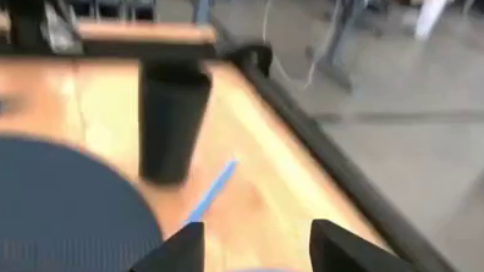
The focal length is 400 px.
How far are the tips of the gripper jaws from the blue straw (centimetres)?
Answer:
36.4 centimeters
